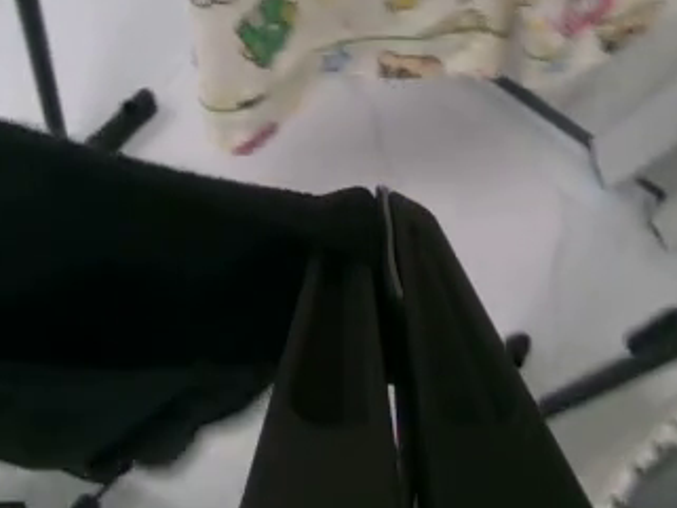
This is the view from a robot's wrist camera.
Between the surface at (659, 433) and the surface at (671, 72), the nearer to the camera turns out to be the surface at (659, 433).
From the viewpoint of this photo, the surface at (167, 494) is 89 cm away.
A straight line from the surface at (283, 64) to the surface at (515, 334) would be 79 cm long.
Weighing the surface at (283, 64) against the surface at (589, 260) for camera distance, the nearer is the surface at (283, 64).
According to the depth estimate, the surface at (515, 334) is 110 cm from the camera.
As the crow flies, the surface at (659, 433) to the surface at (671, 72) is 73 cm.
